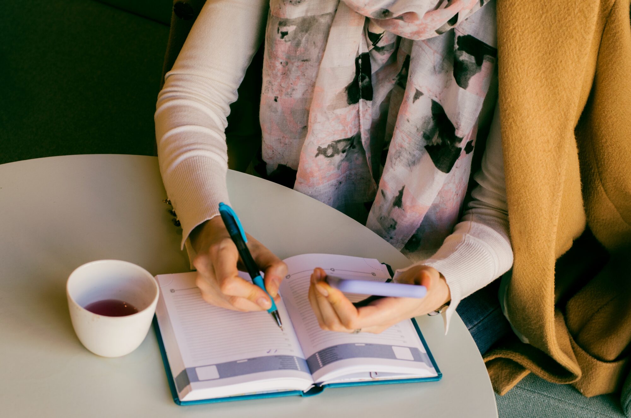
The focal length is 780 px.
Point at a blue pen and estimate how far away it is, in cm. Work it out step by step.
Location: (245, 253)
Edges: (221, 203), (282, 329)
Size in pixels = √((282 - 221)² + (329 - 203)²) = 140 px
True size ≈ 14.8 cm
Depth = focal length × true size / size in pixels = 780 × 14.8 / 140 = 82.5 cm
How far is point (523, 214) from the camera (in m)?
0.977
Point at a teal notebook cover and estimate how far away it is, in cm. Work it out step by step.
Location: (289, 391)
Edges: (168, 381), (438, 368)
Size in pixels = √((438 - 168)² + (381 - 368)²) = 270 px
True size ≈ 27.3 cm
Depth = focal length × true size / size in pixels = 780 × 27.3 / 270 = 78.9 cm
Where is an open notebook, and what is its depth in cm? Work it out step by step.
Location: (276, 352)
Edges: (160, 339), (425, 344)
Size in pixels = √((425 - 160)² + (344 - 339)²) = 265 px
True size ≈ 27.3 cm
Depth = focal length × true size / size in pixels = 780 × 27.3 / 265 = 80.4 cm
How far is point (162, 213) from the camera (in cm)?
96.4
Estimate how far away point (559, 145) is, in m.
0.956
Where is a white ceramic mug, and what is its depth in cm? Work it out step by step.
Location: (111, 288)
Edges: (109, 259), (113, 355)
Size in pixels = √((113 - 109)² + (355 - 259)²) = 96 px
True size ≈ 9.4 cm
Depth = focal length × true size / size in pixels = 780 × 9.4 / 96 = 76.4 cm
